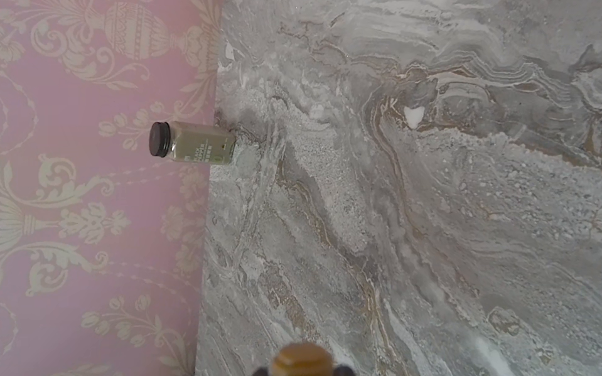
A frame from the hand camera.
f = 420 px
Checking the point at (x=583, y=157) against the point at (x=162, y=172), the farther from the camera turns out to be the point at (x=162, y=172).
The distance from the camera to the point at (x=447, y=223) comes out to 328 mm.
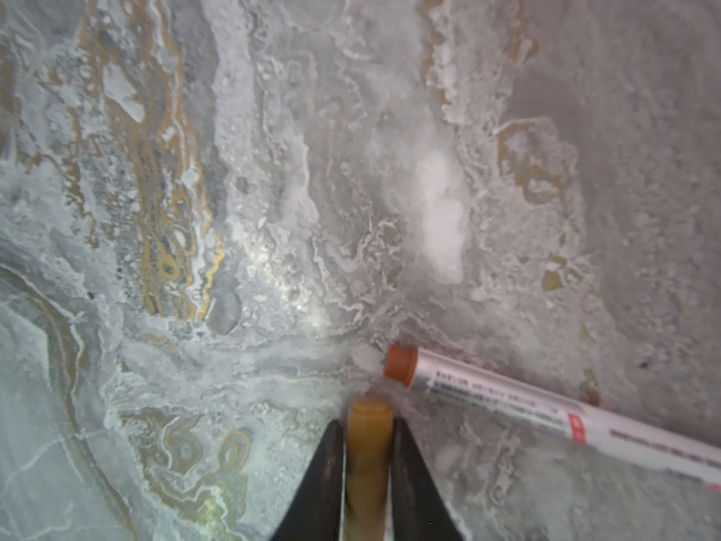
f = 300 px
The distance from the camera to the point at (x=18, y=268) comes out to 105 mm.
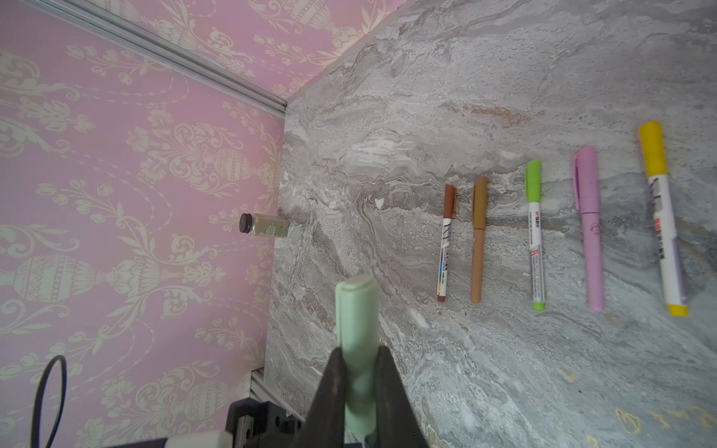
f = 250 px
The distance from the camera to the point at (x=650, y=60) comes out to 217 mm.
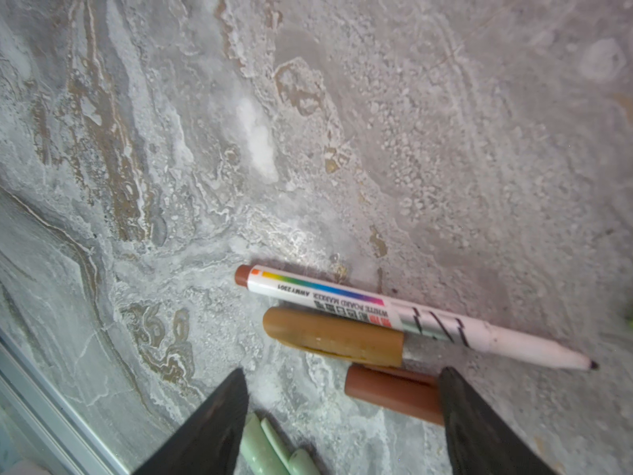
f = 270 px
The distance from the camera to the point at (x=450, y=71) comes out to 81 mm.
